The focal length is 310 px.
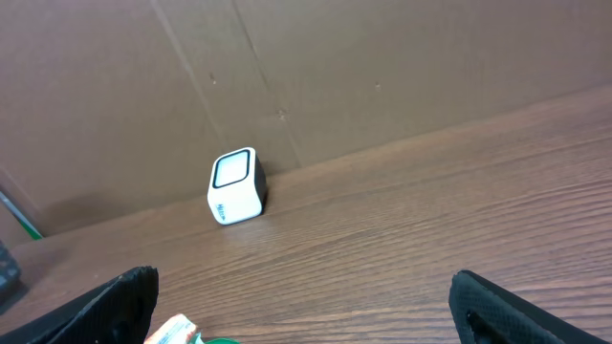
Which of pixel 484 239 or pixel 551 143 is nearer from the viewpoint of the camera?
pixel 484 239

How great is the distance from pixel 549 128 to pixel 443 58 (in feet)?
0.632

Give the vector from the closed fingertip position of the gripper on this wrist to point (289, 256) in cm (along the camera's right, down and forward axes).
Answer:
(-1.8, 7.9, 31.7)

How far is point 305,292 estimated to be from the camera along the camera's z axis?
0.345m

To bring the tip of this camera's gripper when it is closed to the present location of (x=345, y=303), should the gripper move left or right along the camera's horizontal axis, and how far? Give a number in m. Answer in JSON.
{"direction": "right", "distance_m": 0.043}

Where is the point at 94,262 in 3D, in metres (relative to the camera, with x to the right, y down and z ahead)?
(-0.415, 0.182, 0.610)

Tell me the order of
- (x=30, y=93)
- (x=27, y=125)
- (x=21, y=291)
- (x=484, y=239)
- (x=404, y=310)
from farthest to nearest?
(x=27, y=125) > (x=30, y=93) > (x=21, y=291) > (x=484, y=239) > (x=404, y=310)

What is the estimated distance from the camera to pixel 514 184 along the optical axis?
37.8 cm

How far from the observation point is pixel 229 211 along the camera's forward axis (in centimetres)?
53.2

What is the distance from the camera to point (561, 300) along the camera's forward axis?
0.242 meters

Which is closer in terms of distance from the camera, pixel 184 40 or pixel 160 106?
pixel 184 40

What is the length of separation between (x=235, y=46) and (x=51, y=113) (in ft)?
1.578

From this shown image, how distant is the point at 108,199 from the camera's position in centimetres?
79.7

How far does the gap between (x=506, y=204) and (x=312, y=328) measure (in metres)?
0.259

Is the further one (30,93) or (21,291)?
(30,93)

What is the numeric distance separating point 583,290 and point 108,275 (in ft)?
2.118

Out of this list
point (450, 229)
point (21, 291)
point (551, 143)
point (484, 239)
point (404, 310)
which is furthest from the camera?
point (21, 291)

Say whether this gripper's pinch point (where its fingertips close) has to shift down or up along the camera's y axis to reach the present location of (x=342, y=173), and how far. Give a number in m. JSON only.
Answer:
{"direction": "up", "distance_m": 0.030}

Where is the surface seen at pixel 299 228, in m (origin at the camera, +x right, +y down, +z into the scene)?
(-0.005, 0.086, 0.460)

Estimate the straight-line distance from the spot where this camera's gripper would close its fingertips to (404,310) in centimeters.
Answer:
23.0

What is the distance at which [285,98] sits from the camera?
598 mm

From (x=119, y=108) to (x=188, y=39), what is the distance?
0.770 feet

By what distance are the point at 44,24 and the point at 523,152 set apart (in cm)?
87.2

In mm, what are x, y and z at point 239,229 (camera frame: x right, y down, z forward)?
(-107, 99, 520)

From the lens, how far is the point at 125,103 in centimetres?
65.8

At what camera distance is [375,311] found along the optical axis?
0.962 feet

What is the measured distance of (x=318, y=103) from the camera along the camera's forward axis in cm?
59.2
